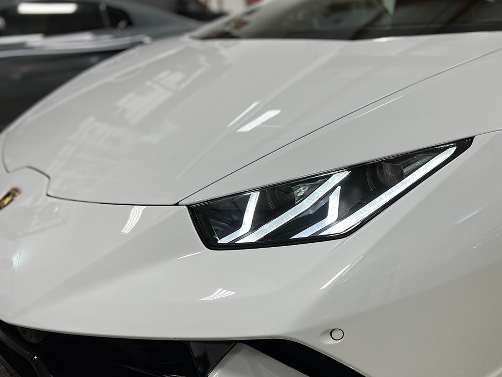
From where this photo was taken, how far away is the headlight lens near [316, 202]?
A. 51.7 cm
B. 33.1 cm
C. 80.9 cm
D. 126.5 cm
D.
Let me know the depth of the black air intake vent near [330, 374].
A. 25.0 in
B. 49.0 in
B.
